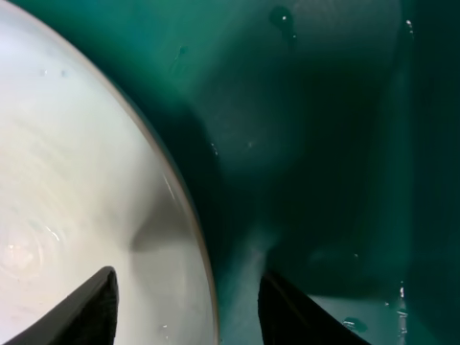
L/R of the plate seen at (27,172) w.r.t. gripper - left
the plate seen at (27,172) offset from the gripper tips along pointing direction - 0.03 meters
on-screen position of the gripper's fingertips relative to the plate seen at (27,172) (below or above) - below
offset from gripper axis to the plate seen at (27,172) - 0.06 meters to the left, 0.02 meters up
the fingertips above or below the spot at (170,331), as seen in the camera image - above
